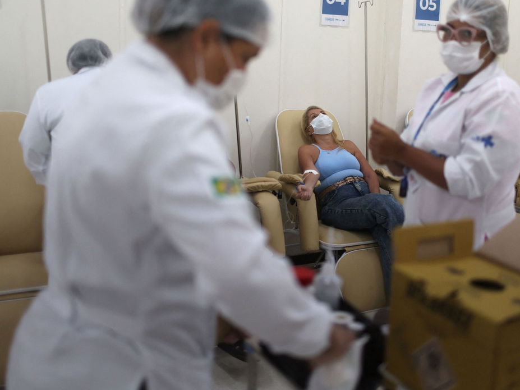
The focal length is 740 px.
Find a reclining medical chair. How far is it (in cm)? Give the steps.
Position in the image: (328, 236)
Edge pixels: (277, 117), (376, 307)
Apparent size = √((376 - 277)² + (307 - 117)²) = 214 px
True size ≈ 107.4 cm
Distance = focal length · true size / apparent size = 740 · 107.4 / 214 = 371.4 cm
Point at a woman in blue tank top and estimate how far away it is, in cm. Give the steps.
Position in the image: (345, 186)
Edge pixels: (302, 114), (390, 287)
Apparent size = √((390 - 302)² + (287 - 114)²) = 194 px
True size ≈ 104.1 cm
Distance = focal length · true size / apparent size = 740 · 104.1 / 194 = 397.1 cm
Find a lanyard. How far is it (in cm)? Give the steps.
Position in the image: (416, 134)
Edge pixels: (399, 193), (455, 78)
Apparent size = √((455 - 399)² + (193 - 78)²) = 128 px
True size ≈ 47.4 cm
Distance = focal length · true size / apparent size = 740 · 47.4 / 128 = 274.0 cm
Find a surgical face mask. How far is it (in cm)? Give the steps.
Position in the image: (224, 87)
Edge pixels: (216, 108), (225, 44)
Apparent size = √((225 - 216)² + (108 - 44)²) = 65 px
True size ≈ 15.1 cm
Distance = focal length · true size / apparent size = 740 · 15.1 / 65 = 171.9 cm
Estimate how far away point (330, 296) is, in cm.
213.2
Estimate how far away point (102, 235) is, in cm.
166.7
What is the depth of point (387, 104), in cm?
475.2
